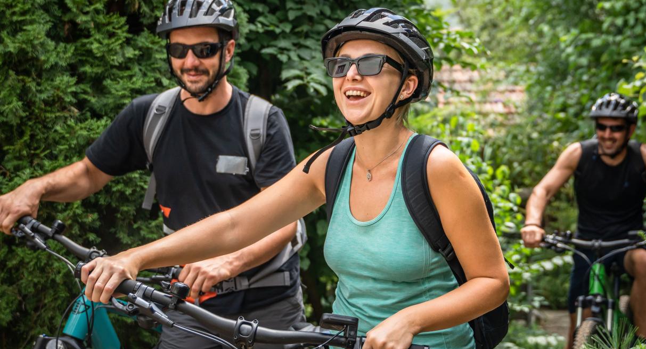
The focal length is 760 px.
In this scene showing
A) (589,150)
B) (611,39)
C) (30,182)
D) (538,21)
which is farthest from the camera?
(538,21)

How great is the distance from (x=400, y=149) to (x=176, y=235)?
725 mm

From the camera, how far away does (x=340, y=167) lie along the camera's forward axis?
7.67ft

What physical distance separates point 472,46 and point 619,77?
2.53 metres

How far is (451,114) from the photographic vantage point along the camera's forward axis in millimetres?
8321

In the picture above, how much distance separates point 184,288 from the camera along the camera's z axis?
6.93 ft

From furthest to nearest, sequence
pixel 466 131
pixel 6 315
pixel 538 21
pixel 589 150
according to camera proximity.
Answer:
pixel 538 21 > pixel 466 131 > pixel 589 150 > pixel 6 315

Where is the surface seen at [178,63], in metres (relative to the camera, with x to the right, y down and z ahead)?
(-0.60, -0.46, 3.17)

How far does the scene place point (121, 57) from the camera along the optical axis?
411 centimetres

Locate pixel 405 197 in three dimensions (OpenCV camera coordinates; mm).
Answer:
(228, 64, 2120)

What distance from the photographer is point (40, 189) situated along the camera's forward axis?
3.02 meters

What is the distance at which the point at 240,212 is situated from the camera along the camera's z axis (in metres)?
2.40

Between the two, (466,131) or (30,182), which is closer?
(30,182)

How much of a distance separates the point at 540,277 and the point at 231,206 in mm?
7105

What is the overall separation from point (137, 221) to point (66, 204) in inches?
15.6

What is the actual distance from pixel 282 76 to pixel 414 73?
2.57 m

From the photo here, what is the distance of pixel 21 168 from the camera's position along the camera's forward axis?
13.1 ft

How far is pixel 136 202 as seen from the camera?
417cm

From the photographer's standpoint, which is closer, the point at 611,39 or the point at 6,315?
the point at 6,315

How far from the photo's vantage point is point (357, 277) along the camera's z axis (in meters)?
2.24

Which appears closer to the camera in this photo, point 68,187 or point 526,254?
point 68,187

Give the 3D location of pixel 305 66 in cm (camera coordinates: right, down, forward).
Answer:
(-11, -68, 484)

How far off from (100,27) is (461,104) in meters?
5.75
